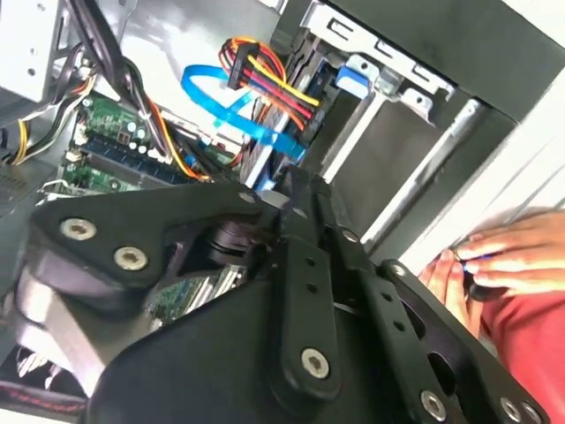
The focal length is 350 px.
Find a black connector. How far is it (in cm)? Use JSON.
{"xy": [248, 49], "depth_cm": 17.8}
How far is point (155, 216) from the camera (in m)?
0.08
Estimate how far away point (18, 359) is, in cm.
32.7
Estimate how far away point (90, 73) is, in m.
0.28
